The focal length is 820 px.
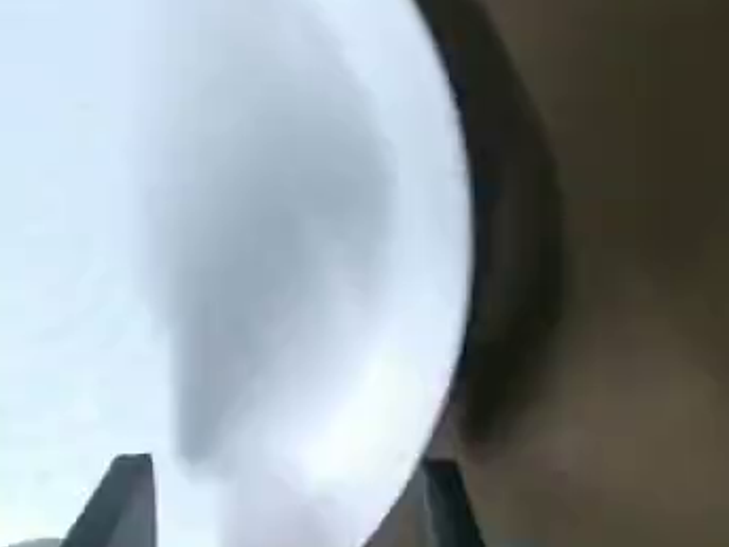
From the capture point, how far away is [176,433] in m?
0.166

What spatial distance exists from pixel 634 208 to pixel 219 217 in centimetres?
8.3

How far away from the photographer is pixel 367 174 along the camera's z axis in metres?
0.158

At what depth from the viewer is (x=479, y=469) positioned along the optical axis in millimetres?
170

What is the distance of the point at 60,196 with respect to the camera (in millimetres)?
159

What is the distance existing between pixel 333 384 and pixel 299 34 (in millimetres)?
69

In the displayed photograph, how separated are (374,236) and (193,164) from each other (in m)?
0.038

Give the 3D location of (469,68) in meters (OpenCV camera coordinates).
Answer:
(0.021, -0.040, 0.160)

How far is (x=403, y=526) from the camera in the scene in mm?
171

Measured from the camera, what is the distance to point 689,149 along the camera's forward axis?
0.164 meters

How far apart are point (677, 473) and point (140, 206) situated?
0.121 metres

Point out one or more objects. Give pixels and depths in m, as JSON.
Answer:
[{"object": "round white plate", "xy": [15, 177], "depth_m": 0.159}]

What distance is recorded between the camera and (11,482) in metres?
0.167

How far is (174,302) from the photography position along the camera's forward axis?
0.163m

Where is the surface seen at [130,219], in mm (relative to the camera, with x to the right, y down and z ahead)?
(-46, -11, 160)
